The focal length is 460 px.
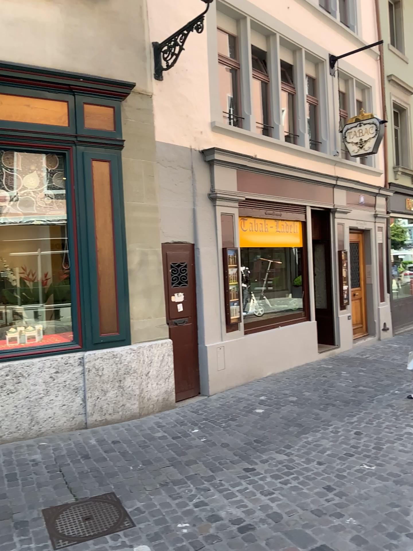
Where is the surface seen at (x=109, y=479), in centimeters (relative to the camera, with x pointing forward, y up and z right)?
(351, -157, -75)

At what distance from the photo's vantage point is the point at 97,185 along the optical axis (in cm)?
484

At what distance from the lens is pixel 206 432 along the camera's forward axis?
440 centimetres

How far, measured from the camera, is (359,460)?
373 centimetres

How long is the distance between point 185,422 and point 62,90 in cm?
356

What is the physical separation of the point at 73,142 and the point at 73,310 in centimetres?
171

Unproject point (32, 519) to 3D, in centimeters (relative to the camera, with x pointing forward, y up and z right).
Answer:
(302, -161, -115)

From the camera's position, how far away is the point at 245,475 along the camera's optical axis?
351cm

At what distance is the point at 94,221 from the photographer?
479 cm

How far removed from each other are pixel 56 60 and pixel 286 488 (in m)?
4.52

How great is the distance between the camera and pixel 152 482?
3465 millimetres

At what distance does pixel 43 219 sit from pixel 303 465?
3.38 m

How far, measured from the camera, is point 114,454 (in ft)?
13.1

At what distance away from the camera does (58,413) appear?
457 cm

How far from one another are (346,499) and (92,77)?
4504 mm

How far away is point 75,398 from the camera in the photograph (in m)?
4.66

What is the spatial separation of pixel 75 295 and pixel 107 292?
337 mm

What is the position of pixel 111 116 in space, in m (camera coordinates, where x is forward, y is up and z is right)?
(4.97, 1.71, -1.03)
